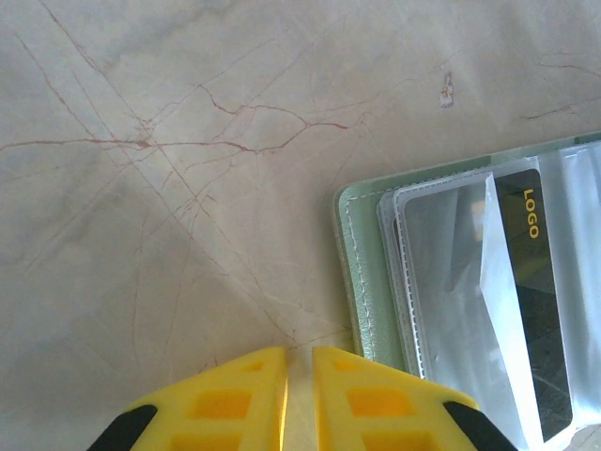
- distance camera point column 227, row 190
I need it in inches.
= 3.5
- Which one is deeper in the image, point column 25, row 268 or the dark card located at column 531, row 311?
= dark card located at column 531, row 311
- What's the z-distance of point column 356, row 369 from the camera in inches?
= 3.0
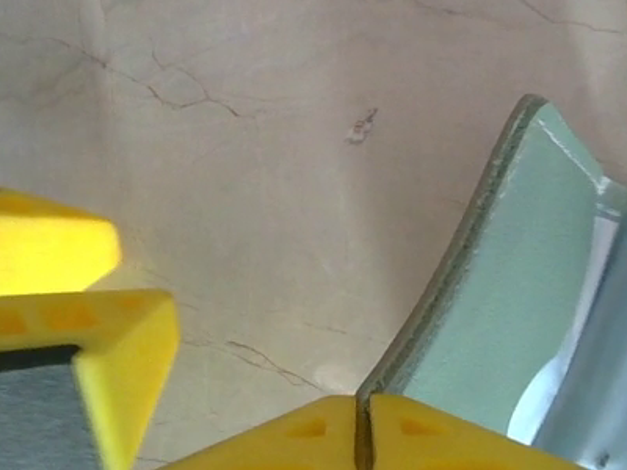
- distance camera point column 160, row 403
I need it in inches.
= 7.7
- Which one is deeper in the image, point column 605, row 408 or point column 394, row 185?
= point column 394, row 185
- What's the z-distance of point column 237, row 356 from the camera in inches?
= 7.2
